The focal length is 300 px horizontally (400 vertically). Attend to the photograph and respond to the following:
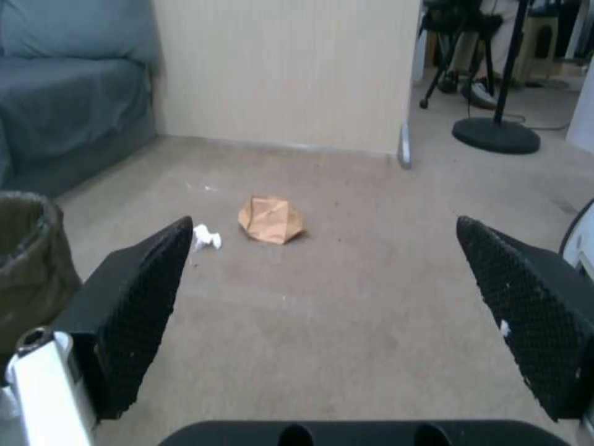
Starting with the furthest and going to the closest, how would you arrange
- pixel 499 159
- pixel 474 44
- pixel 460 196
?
pixel 474 44 → pixel 499 159 → pixel 460 196

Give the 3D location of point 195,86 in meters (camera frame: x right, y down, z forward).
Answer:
(-0.509, -0.518, 1.494)

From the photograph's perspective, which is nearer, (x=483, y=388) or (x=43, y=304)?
(x=43, y=304)

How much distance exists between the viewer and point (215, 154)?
1387mm

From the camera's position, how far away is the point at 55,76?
1.059 metres

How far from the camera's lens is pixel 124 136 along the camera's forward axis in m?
1.375

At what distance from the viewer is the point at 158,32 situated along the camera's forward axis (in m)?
1.429

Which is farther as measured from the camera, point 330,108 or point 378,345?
point 330,108

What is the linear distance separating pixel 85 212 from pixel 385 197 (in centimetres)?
100.5

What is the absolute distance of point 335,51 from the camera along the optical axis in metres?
1.277

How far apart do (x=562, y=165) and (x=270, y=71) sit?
128.2 cm

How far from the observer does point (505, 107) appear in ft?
6.654

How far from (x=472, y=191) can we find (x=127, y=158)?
141.8 cm

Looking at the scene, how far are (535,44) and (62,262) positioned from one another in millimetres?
3872

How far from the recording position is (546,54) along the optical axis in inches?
120.34

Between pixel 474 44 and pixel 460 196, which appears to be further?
pixel 474 44

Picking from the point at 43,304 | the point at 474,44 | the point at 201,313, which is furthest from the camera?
the point at 474,44

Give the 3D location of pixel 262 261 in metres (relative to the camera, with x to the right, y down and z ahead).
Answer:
(-0.089, 0.066, 0.751)

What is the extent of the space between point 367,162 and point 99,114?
1.093m

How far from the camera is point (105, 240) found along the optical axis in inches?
34.62

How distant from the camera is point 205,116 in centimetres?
154.5

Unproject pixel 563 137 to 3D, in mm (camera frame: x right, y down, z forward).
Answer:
(1379, -350, 1570)

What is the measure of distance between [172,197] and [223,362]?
66.0 cm
